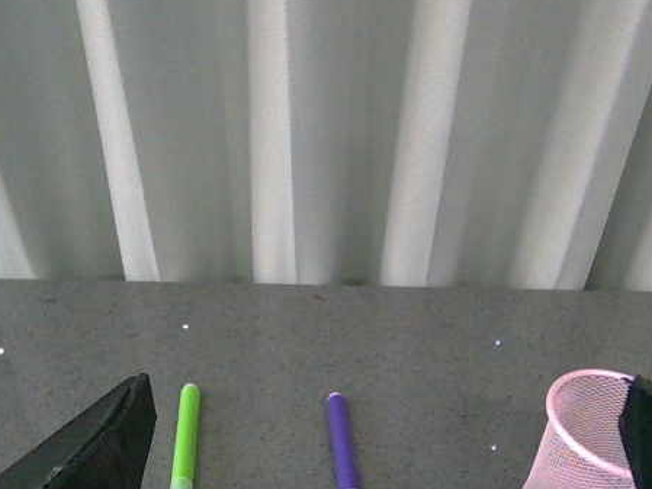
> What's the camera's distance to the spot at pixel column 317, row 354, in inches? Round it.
approx. 22 inches
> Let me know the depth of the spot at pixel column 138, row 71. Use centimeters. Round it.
approx. 53 centimeters
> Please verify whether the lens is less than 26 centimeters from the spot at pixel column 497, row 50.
nope
